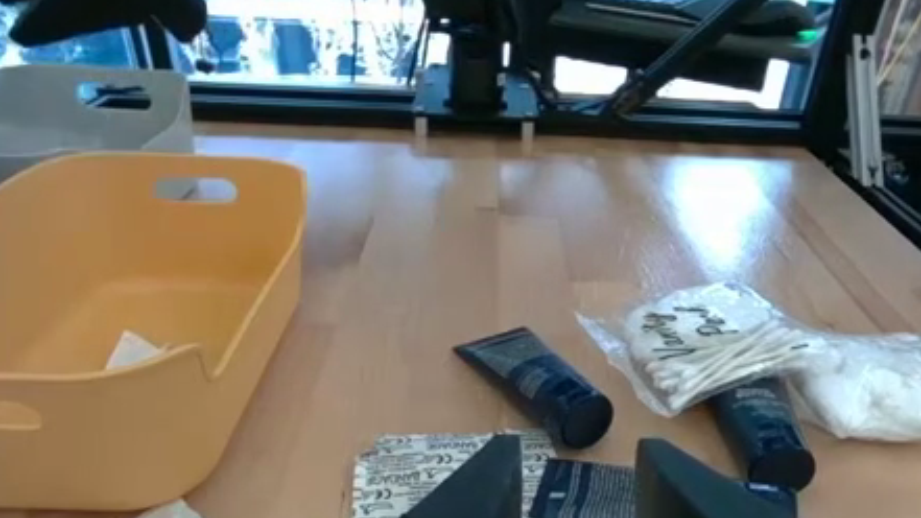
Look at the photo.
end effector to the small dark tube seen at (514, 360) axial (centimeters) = 22.2
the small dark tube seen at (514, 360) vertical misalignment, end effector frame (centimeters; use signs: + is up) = -6.8
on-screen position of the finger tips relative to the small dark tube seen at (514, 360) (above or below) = below
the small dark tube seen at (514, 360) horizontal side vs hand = left
